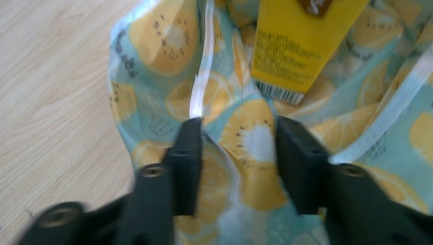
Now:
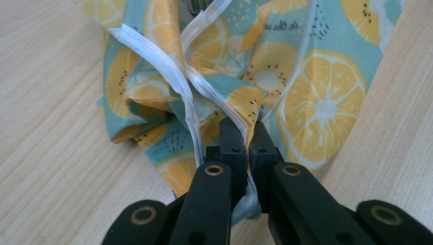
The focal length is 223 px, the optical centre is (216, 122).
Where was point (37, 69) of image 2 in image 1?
[99, 140]
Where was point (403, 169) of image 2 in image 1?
out of view
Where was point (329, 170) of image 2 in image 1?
out of view
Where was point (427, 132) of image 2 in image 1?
out of view
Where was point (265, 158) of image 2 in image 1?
on the gripper
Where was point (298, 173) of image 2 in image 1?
on the gripper
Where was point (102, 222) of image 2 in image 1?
out of view
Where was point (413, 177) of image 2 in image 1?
out of view
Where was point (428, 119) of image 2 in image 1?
out of view
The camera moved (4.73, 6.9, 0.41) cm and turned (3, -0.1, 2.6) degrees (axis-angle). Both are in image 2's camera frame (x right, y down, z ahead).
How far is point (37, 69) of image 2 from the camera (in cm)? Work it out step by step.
In image 1: (99, 140)
Lens distortion: small
Corrected for the turn = (99, 140) rotated by (-3, 0.1, -2.6) degrees = (100, 157)
Parallax in y = 157 - 69 = 88 px
Pixels from centre = 157 - 122 = 35 px
Depth = (focal length * move down - pixels from centre * move ahead) / parallax = (223 * 6.9 - 35 * 0.41) / 88 = (1538.7 - 14.35) / 88 = 1524.35 / 88 = 17.3 cm
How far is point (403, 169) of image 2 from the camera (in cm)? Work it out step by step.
In image 1: out of view, so can't triangulate
Estimated depth ≈ 12.3 cm
